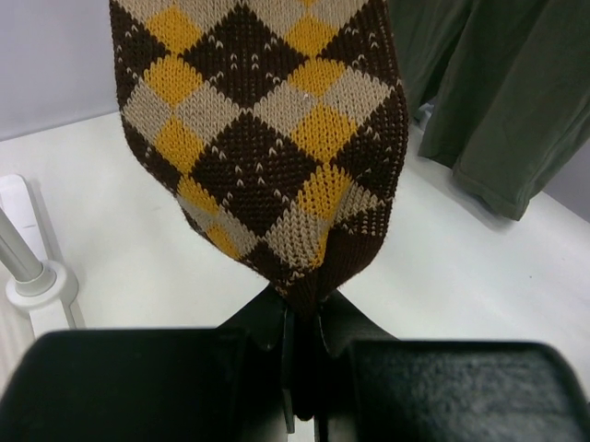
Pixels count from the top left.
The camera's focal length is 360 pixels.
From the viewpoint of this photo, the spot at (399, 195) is 53 cm away.
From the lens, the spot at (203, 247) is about 44 cm away.
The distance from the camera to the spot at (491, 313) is 41 cm.
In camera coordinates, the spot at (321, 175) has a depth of 9 cm.
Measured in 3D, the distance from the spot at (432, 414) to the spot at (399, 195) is 52 cm.
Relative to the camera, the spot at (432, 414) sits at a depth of 3 cm.
